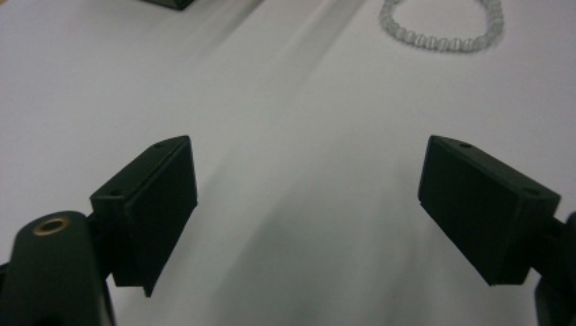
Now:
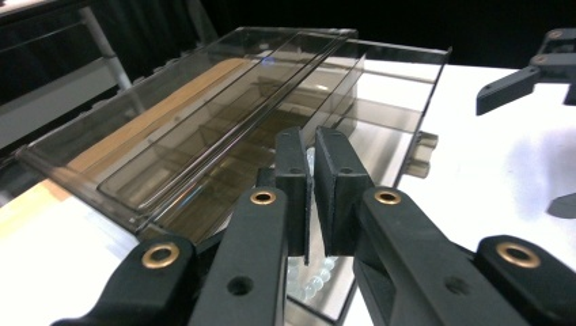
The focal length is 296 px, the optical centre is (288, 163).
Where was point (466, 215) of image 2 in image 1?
out of view
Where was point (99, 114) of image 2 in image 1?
out of view
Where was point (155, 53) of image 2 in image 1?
out of view
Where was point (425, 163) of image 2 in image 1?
out of view
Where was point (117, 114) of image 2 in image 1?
out of view
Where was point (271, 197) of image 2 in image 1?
on the gripper
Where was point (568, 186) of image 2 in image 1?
out of view
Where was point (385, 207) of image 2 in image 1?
on the gripper
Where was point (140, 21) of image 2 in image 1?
out of view
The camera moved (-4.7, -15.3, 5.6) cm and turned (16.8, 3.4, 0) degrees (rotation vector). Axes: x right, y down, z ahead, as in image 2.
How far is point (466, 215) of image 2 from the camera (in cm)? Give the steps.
Match in image 1: out of view, so can't triangulate
Depth ≈ 22.6 cm
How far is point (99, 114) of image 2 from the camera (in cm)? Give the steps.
Match in image 1: out of view, so can't triangulate
Depth ≈ 21.8 cm
